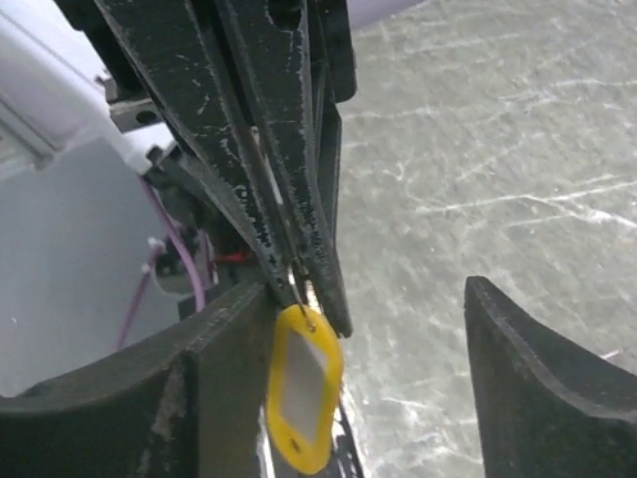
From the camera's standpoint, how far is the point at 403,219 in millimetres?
530

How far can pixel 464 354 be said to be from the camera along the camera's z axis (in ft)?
1.438

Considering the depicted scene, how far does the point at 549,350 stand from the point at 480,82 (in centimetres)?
55.4

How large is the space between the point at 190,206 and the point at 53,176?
0.372 meters

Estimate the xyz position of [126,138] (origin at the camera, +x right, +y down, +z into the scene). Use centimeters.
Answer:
(-14.5, -7.8, 44.5)

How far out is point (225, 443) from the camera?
0.356 feet

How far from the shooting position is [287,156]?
5.13 inches

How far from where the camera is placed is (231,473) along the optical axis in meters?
0.113

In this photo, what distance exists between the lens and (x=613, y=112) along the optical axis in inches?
20.00

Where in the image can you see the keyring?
[311,293]

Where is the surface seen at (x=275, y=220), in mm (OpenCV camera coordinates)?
(-10, -5, 135)

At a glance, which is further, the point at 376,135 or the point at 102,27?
the point at 376,135

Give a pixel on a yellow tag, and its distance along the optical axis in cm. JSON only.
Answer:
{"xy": [302, 389], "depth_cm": 13.8}

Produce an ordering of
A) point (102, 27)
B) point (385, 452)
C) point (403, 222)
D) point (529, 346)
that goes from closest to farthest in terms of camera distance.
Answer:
point (529, 346) < point (102, 27) < point (385, 452) < point (403, 222)

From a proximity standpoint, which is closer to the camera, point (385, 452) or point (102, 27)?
point (102, 27)

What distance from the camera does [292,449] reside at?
146 millimetres

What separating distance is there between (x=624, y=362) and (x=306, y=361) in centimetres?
34.8

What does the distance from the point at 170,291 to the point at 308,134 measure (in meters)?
0.469

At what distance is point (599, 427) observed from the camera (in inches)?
1.98
